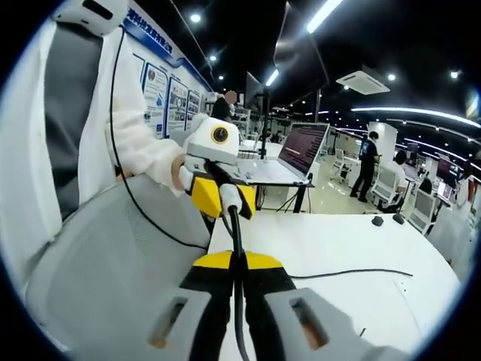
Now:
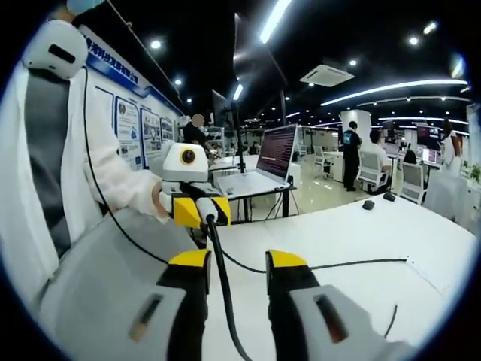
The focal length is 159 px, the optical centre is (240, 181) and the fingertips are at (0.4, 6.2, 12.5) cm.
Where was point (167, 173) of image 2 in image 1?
[194, 147]
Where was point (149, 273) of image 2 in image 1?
[155, 249]
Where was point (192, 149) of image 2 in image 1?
[225, 127]
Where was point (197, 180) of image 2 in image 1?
[224, 160]
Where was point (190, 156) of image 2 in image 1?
[222, 135]
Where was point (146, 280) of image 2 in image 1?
[152, 257]
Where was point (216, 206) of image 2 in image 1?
[240, 196]
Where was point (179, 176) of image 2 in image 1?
[206, 153]
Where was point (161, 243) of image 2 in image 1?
[171, 217]
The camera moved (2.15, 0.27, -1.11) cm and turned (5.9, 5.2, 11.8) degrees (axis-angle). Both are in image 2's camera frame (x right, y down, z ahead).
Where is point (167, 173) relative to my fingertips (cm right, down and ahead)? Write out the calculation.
Match in image 1: (194, 147)
Lens distortion: small
With the camera's turn undone = (194, 147) rotated by (-5.9, -5.2, -11.8) degrees = (174, 175)
Shift in x = 174 - 167 = 7 px, too small to triangulate
Depth ≈ 23.4 cm
Right of the camera ≈ -11.6 cm
Down from the camera ≈ -1.4 cm
Offset = (right, down, depth) - fingertips = (-11.6, -1.4, 23.4) - (0.4, 6.2, 12.5) = (-12.0, -7.6, 10.9) cm
Between the fingers? no
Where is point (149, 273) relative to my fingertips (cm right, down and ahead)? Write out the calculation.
Match in image 1: (155, 249)
Lens distortion: too large to triangulate
Depth ≈ 22.8 cm
Right of the camera ≈ -17.4 cm
Down from the camera ≈ 17.4 cm
Offset = (right, down, depth) - fingertips = (-17.4, 17.4, 22.8) - (0.4, 6.2, 12.5) = (-17.8, 11.2, 10.3) cm
Between the fingers? no
